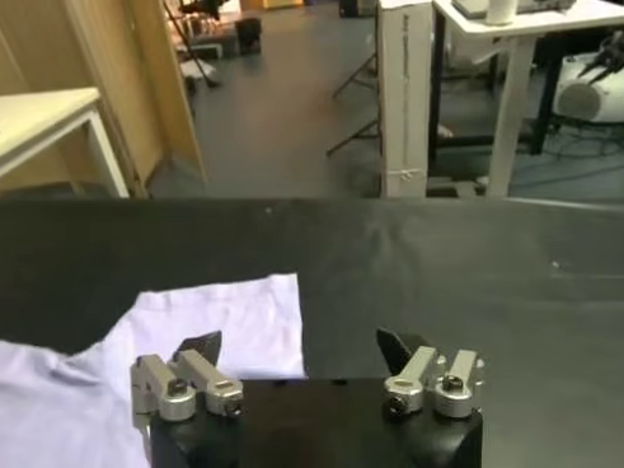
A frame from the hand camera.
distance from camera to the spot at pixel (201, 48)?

Approximately 475.6 centimeters.

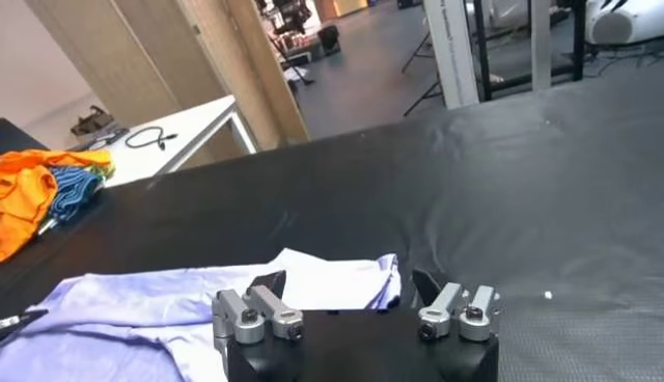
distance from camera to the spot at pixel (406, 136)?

Approximately 56.5 centimeters.

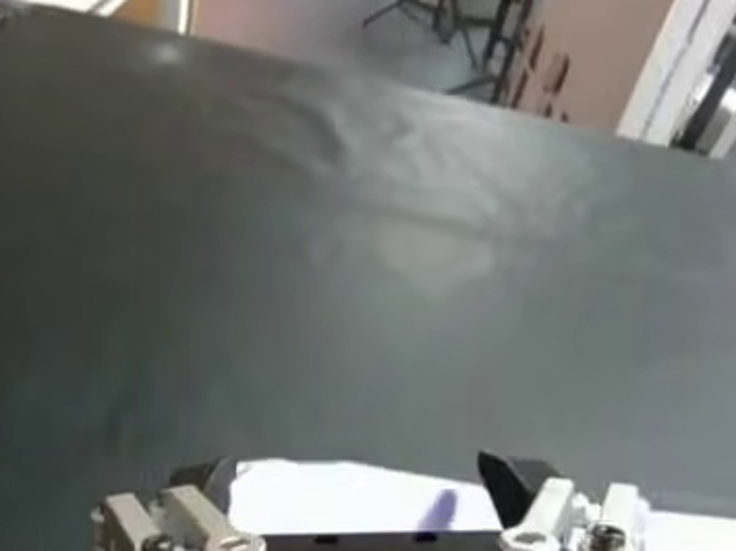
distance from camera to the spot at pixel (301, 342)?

Approximately 29.9 centimeters.

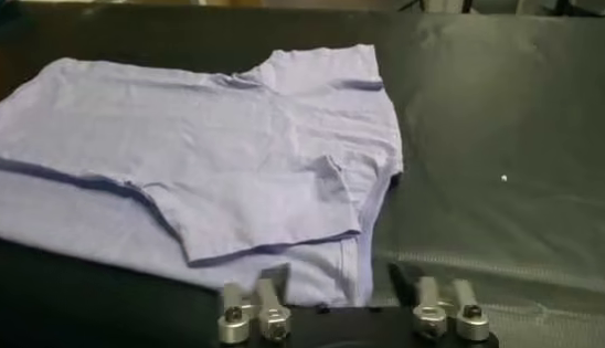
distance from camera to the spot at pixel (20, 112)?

Approximately 53.2 centimeters.

